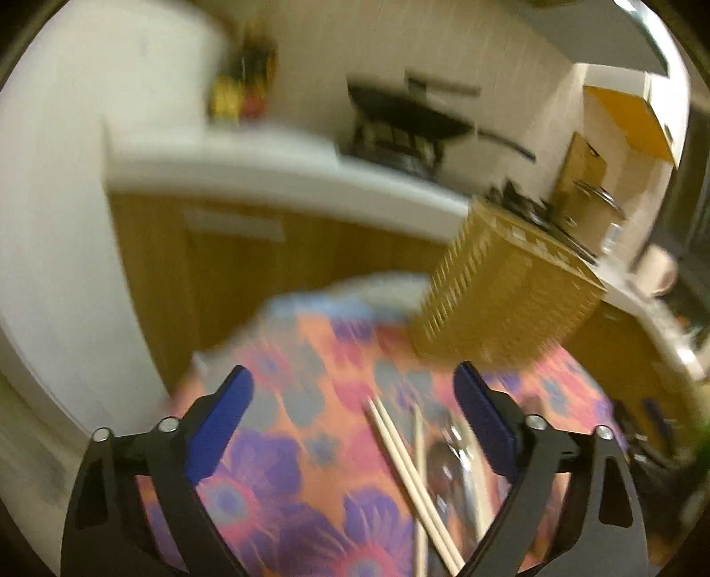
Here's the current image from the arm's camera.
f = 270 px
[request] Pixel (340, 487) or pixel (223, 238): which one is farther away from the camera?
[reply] pixel (223, 238)
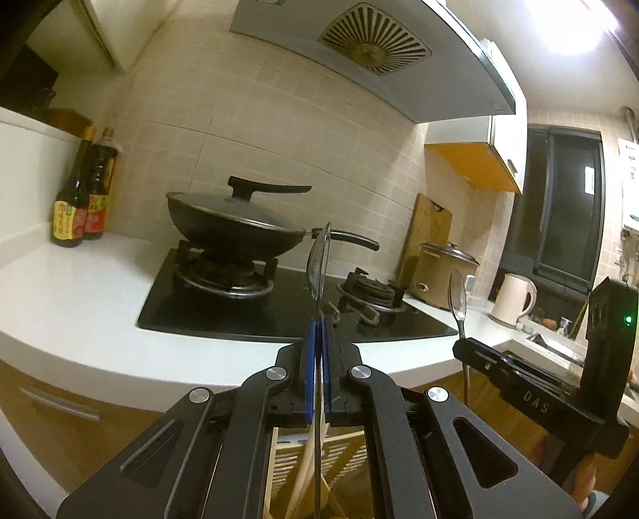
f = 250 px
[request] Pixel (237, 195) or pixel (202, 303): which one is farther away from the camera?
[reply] pixel (237, 195)
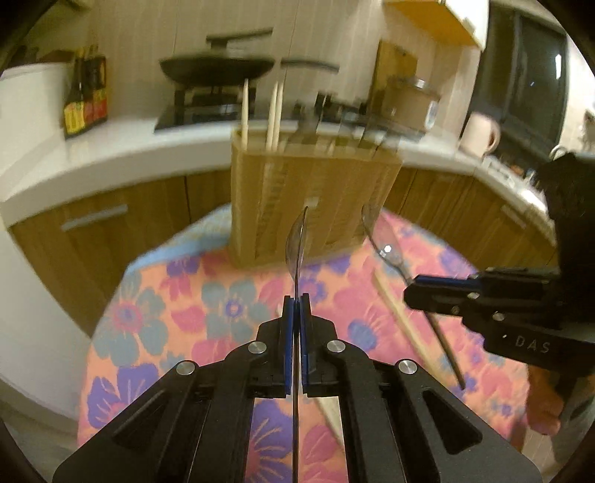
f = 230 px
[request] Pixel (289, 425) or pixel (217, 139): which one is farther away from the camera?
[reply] pixel (217, 139)
